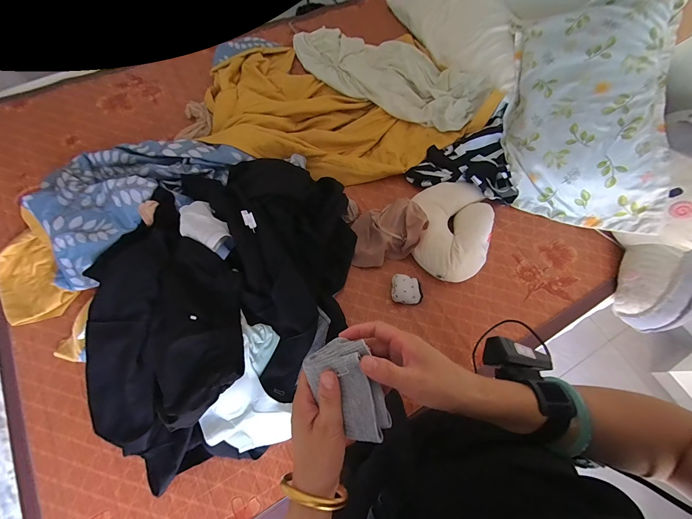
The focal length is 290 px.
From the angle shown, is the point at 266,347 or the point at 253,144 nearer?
the point at 266,347

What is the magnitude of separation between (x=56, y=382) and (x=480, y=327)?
106.1 centimetres

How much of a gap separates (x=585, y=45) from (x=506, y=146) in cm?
33.5

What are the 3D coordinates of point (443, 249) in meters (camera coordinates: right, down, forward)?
(0.267, -0.028, 0.806)

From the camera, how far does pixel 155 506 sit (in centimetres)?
61.2

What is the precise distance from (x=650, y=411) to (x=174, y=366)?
0.671 meters

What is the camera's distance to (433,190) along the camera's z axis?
92.1 cm

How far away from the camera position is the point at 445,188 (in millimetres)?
916

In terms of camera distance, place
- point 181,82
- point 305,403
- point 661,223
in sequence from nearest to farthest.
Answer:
point 305,403 → point 661,223 → point 181,82

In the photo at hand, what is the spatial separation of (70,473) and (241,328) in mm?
479

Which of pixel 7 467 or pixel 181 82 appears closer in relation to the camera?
pixel 7 467

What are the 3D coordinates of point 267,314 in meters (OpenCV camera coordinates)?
(-0.175, 0.123, 0.657)

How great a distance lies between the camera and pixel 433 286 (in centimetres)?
83.1

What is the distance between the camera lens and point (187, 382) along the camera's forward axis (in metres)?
0.550

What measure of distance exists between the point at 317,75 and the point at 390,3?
48.7 centimetres

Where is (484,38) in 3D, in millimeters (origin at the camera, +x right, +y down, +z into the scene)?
(512, -818, 1091)

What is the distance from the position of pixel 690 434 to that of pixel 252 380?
619mm

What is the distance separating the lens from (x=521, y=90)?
3.309ft

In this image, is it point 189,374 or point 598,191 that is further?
point 598,191

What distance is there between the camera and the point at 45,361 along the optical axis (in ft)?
2.352

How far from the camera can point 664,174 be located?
31.10 inches

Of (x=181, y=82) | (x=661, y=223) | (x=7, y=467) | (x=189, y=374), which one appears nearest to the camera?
(x=189, y=374)

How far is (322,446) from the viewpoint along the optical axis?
0.263 meters
